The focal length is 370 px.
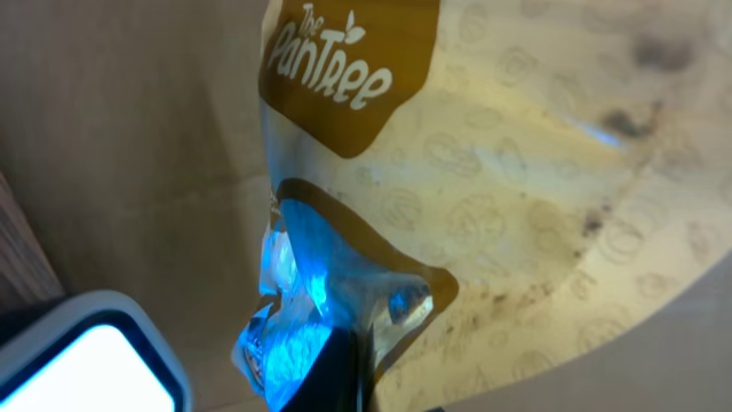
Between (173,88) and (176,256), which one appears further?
(176,256)

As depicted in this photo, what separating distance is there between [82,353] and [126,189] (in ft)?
0.372

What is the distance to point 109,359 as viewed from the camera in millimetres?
141

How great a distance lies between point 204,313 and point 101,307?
0.329 ft

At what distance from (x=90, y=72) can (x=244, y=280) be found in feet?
0.481

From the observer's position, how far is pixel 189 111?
20.8cm

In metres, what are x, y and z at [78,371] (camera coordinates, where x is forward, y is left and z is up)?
(0.132, 0.102, -0.060)

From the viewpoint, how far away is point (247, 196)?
21.8 centimetres

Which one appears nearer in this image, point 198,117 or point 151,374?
point 151,374

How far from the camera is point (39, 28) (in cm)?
20.2

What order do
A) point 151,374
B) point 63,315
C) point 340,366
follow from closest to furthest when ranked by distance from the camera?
1. point 340,366
2. point 63,315
3. point 151,374

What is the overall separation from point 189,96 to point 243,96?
31mm

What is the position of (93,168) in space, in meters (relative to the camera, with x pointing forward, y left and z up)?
(0.218, 0.160, 0.021)

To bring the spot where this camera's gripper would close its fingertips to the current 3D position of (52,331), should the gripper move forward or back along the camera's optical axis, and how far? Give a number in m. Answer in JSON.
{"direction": "forward", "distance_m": 0.032}

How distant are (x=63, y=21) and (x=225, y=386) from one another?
239mm

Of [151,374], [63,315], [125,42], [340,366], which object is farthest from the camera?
[125,42]

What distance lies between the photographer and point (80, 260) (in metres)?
0.226

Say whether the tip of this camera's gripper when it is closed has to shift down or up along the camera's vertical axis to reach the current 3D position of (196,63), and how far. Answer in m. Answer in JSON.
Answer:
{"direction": "up", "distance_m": 0.112}

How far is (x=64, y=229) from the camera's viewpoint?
22.3 cm

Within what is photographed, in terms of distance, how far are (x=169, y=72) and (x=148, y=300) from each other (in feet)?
0.462

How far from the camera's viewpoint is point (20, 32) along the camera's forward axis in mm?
203

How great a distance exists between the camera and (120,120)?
0.693 ft

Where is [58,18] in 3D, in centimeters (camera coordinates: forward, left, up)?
(20.0, 16.5, 10.1)

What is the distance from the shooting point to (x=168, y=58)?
20.2cm

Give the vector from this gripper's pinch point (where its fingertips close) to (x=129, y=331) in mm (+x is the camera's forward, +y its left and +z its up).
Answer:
(53, 94, -16)

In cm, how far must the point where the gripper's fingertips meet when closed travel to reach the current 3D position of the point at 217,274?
16.2

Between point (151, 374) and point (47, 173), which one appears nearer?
point (151, 374)
